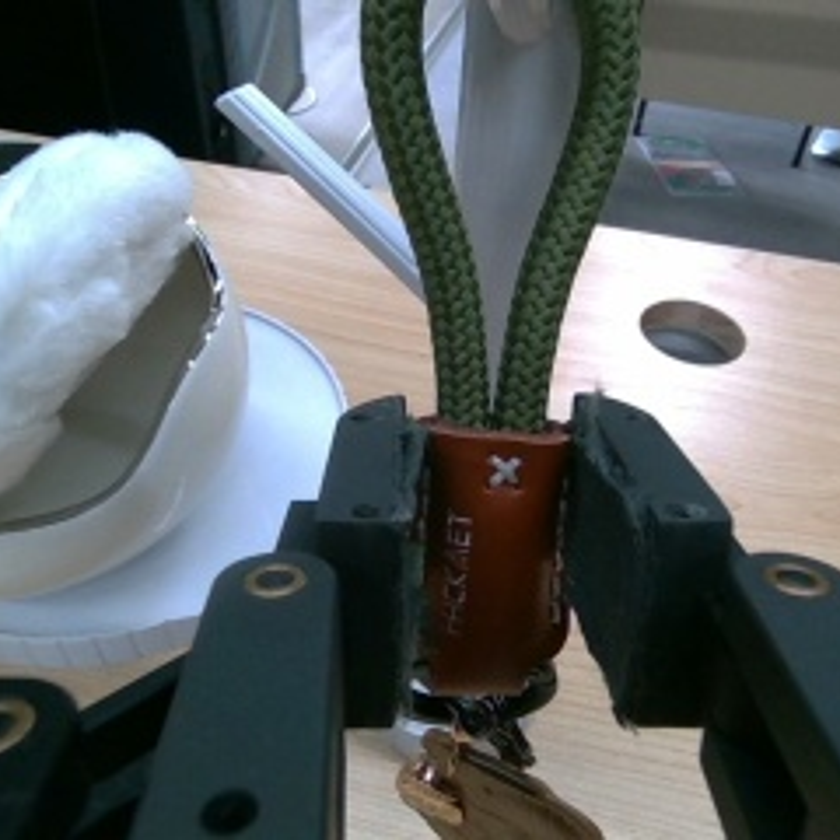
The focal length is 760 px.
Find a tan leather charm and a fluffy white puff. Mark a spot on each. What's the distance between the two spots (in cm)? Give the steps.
Tan leather charm: at (488, 512), depth ≈ 8.8 cm
Fluffy white puff: at (19, 299), depth ≈ 14.9 cm
Gap across the image ≈ 9.4 cm
Depth gap = 14.9 - 8.8 = 6.1 cm
Total distance = sqrt(gap across the image^2 + depth gap^2) = sqrt(9.4^2 + 6.1^2) = 11.2 cm
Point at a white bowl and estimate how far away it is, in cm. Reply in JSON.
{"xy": [117, 481], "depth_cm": 18.8}
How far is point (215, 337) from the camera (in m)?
0.203
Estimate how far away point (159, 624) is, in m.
0.226
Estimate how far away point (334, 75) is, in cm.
218.3
